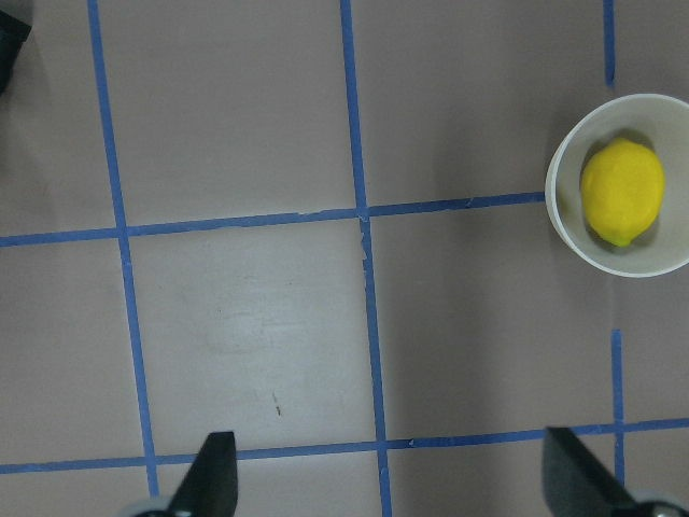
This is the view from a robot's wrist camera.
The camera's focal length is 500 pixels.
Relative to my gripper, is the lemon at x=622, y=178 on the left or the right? That's right.
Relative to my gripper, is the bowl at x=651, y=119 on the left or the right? That's right.
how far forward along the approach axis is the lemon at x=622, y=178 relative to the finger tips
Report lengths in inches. Something like 10.8 inches.
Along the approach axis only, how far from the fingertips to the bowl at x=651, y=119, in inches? 11.3 inches more.
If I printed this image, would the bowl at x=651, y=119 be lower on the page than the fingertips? No.
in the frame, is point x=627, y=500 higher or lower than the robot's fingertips Point x=627, y=500 is lower in the frame.
